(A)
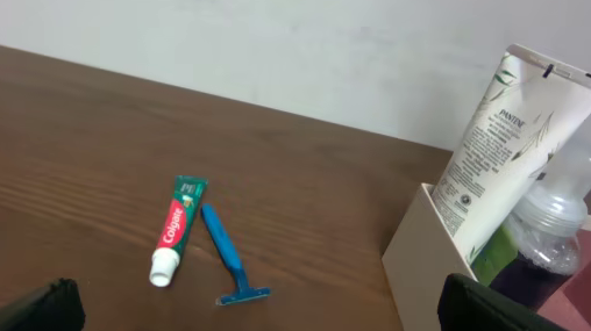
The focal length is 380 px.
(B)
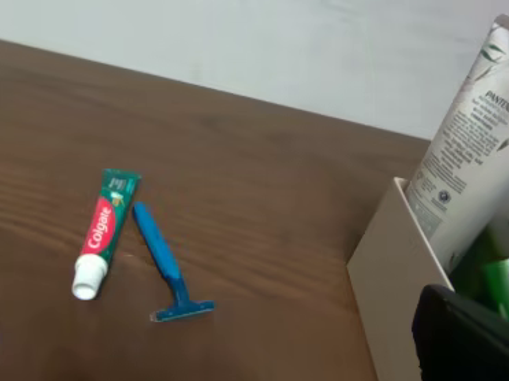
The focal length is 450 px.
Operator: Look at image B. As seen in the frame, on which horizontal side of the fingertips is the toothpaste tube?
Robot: left
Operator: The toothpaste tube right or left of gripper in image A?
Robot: left
